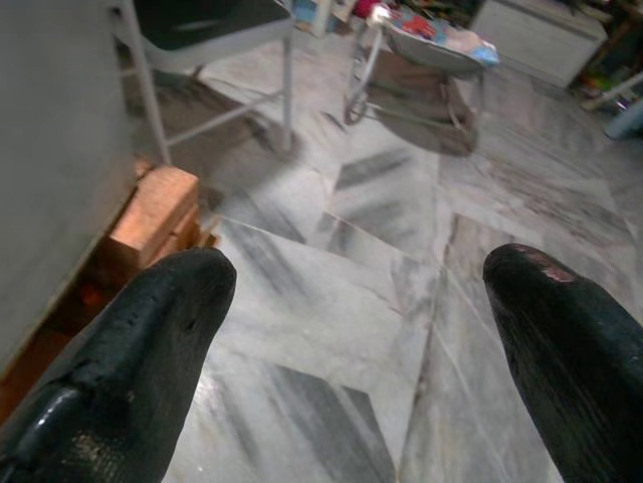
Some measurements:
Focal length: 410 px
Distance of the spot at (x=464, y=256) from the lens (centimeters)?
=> 115.5 centimeters
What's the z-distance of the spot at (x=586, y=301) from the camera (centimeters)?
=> 7.0 centimeters
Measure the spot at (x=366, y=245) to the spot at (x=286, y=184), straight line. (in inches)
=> 11.0 inches
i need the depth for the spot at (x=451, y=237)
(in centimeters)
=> 118.7 centimeters
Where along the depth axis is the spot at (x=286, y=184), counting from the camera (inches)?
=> 45.2 inches
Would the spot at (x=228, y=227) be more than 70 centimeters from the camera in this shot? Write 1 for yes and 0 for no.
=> 1
